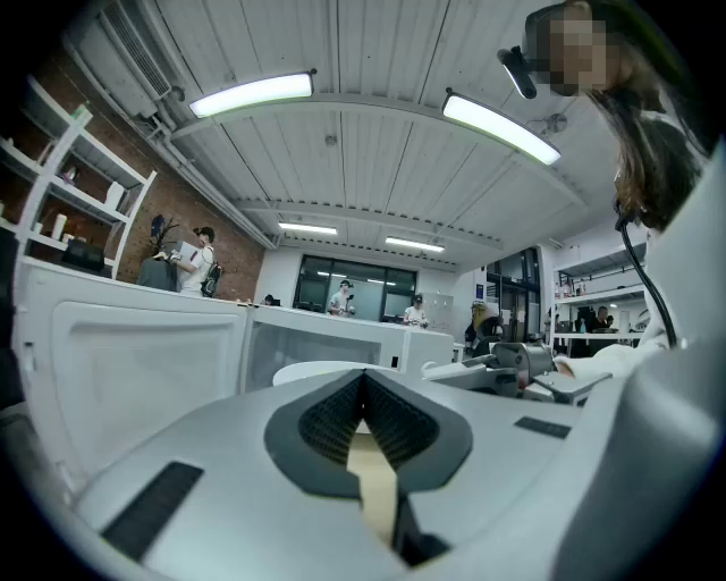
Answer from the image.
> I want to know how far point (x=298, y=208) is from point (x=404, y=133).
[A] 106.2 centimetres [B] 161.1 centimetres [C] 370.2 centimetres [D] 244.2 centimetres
[D] 244.2 centimetres
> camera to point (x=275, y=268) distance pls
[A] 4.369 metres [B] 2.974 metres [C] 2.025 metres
[A] 4.369 metres
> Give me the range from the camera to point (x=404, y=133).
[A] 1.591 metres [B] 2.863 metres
[A] 1.591 metres
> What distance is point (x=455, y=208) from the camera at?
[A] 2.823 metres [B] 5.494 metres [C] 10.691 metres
[A] 2.823 metres
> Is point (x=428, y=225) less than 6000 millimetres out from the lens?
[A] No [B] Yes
[B] Yes
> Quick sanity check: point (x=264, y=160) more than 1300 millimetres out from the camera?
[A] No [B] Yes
[B] Yes
